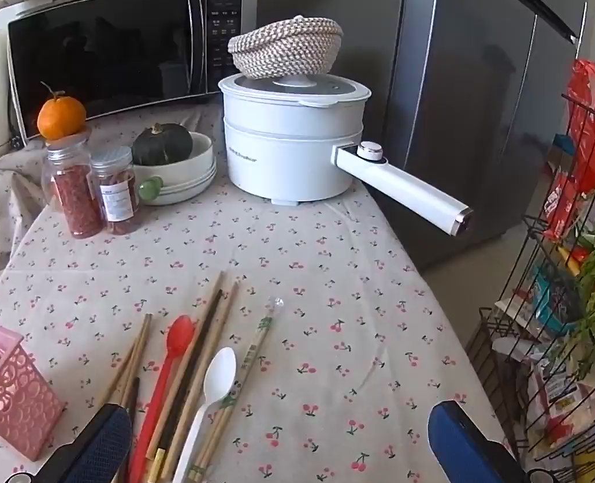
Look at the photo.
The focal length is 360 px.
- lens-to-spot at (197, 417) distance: 10.1 in
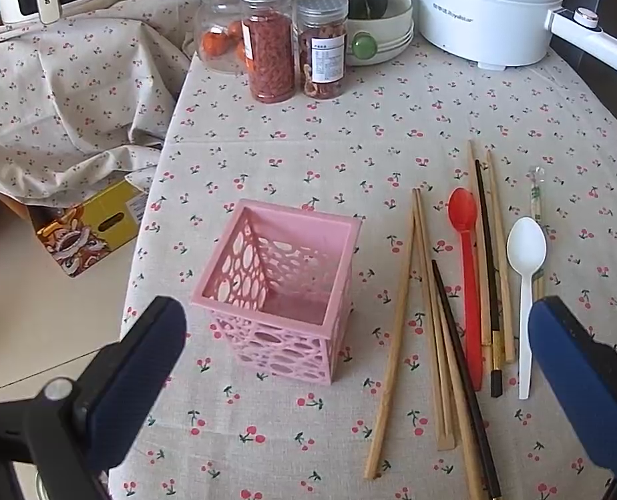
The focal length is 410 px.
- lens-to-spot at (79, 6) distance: 19.0 in
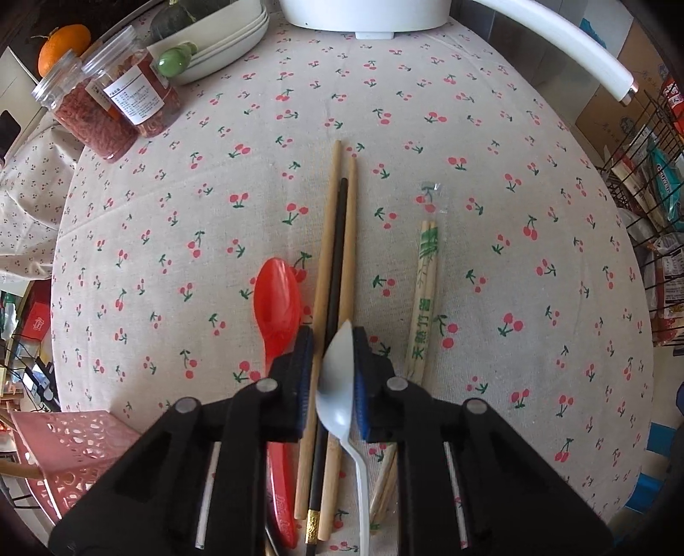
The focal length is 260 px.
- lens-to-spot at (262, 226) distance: 6.1 in
